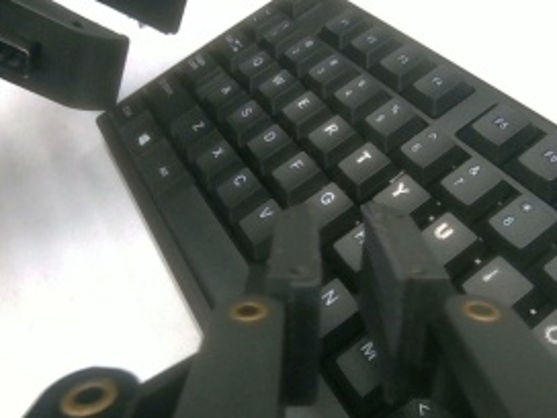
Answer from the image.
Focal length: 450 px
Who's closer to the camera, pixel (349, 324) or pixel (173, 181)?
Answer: Measured from the camera, the closer of pixel (349, 324) and pixel (173, 181) is pixel (349, 324).
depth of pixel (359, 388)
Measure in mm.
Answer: In camera coordinates, pixel (359, 388) has a depth of 111 mm.
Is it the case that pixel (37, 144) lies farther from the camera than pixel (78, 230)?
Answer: yes
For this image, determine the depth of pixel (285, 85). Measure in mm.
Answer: Along the camera's viewing axis, pixel (285, 85) is 181 mm out.
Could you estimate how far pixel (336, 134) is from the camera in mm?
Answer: In this image, the depth of pixel (336, 134) is roughly 159 mm.
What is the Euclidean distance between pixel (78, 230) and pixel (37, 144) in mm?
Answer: Straight-line distance, pixel (78, 230) to pixel (37, 144): 73 mm.
